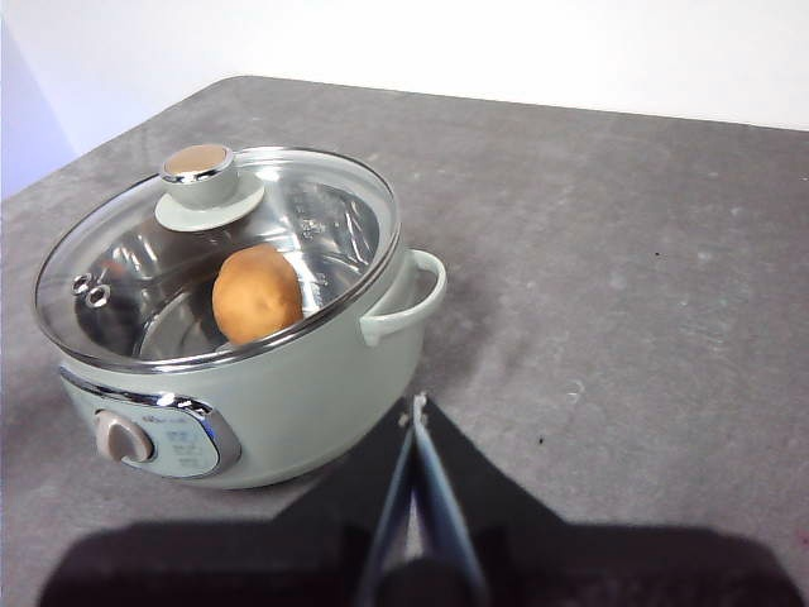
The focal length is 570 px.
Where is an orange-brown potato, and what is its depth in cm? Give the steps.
Pixel: (255, 291)
Endpoints: (213, 307), (297, 279)
Span in pixels = √((297 - 213)² + (307 - 279)²) = 89 px
Physical span ≈ 6.1 cm
Distance from the camera = focal length · physical span / span in pixels = 570 · 6.1 / 89 = 39.1 cm
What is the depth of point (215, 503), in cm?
39.2
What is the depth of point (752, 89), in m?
0.667
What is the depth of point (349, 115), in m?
0.849
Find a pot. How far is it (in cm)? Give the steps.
Pixel: (272, 393)
Endpoints: (85, 420), (397, 210)
Span in pixels = √((397 - 85)² + (420 - 210)²) = 376 px
Physical span ≈ 23.3 cm
Distance from the camera = focal length · physical span / span in pixels = 570 · 23.3 / 376 = 35.3 cm
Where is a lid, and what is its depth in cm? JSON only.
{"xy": [216, 253], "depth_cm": 45.8}
